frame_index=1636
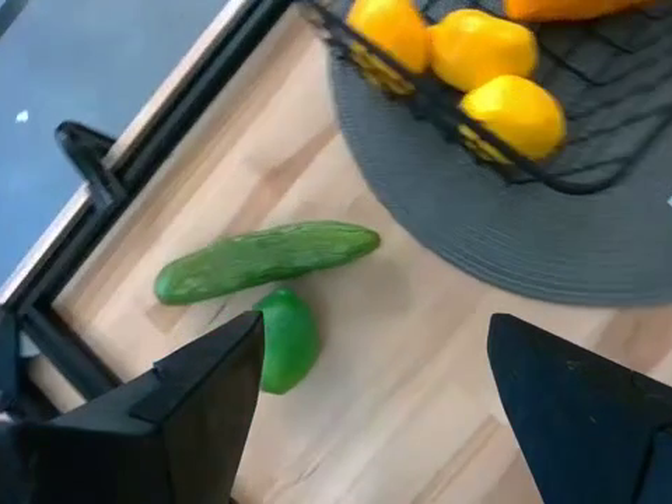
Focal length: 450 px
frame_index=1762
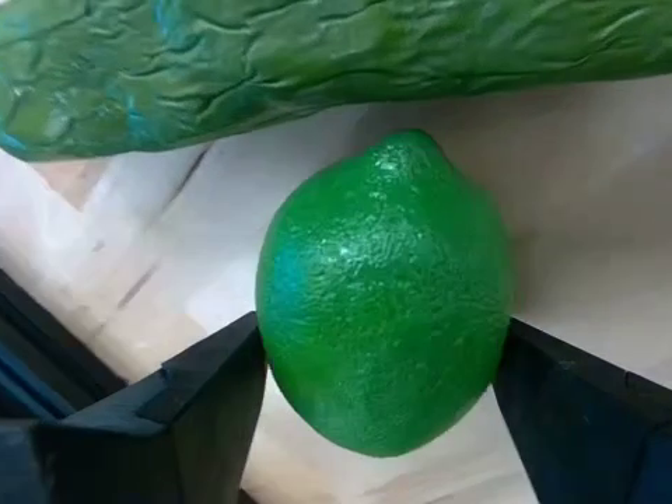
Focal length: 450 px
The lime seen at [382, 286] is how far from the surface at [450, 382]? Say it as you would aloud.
one inch
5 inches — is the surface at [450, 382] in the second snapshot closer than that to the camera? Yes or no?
yes
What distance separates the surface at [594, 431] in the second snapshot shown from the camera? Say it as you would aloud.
three inches
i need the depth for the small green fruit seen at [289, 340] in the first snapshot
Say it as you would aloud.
eleven inches
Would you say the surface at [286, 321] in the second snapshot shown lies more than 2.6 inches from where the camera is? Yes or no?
yes
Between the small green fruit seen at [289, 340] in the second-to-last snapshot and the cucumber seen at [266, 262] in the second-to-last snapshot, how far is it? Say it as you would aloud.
two inches
